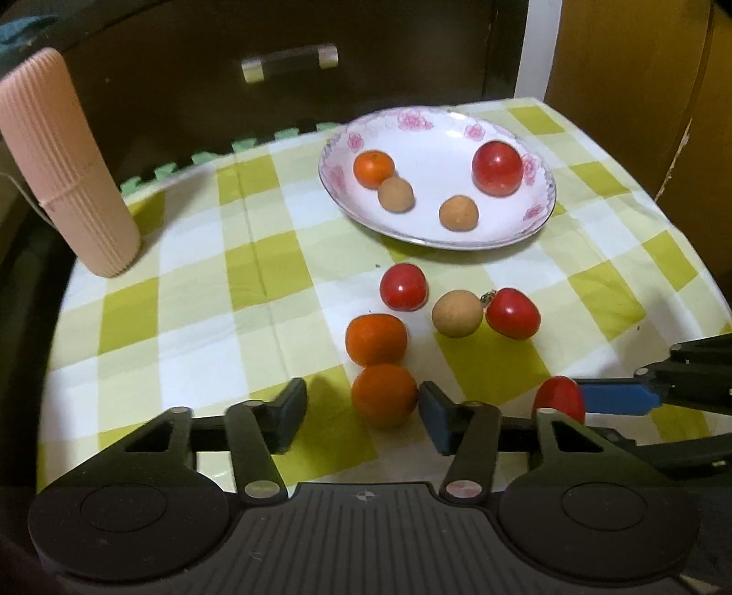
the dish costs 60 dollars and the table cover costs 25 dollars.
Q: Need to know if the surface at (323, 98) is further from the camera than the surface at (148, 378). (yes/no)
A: Yes.
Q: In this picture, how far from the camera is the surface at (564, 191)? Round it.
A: Around 0.27 metres.
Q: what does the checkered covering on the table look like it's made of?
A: it looks like cloth or a thin, fabric-like sheet.
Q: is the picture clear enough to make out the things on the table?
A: yes, it's a little soft but the things on the table are easy to make out.
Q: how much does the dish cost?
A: the dish costs 60 dollars.
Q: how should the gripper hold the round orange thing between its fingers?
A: gently, without squeezing hard
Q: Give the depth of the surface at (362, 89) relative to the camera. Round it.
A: Around 0.31 metres.
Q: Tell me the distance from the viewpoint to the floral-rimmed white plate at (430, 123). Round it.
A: Around 0.29 metres.
